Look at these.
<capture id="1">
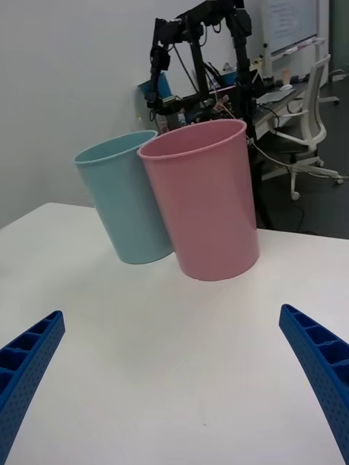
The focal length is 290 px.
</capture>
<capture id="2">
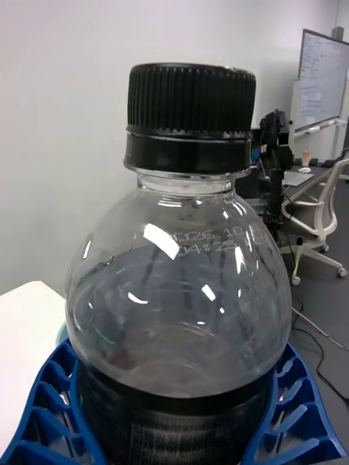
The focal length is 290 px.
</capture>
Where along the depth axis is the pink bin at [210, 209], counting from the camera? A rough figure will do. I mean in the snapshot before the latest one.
41 cm.

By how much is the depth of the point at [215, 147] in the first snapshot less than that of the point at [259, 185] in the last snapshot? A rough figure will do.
158 cm.

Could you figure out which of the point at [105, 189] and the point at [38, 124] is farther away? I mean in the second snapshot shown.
The point at [105, 189].

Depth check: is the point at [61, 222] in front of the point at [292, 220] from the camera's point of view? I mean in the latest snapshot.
Yep.

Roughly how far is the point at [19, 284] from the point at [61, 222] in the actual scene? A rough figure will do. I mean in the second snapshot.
38 cm.

